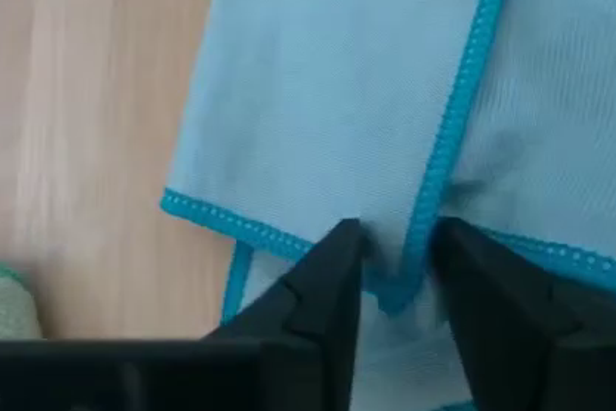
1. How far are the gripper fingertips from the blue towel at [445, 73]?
4.0 centimetres
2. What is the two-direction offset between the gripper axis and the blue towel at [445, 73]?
right: 1.0 centimetres; up: 3.6 centimetres
